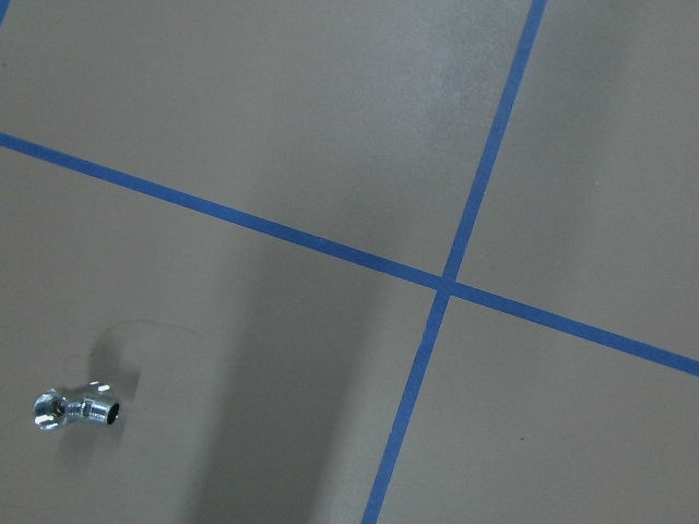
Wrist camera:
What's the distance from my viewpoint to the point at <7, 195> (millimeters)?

389

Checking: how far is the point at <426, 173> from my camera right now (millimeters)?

370

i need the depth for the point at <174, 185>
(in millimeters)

381

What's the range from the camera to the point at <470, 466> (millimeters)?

353

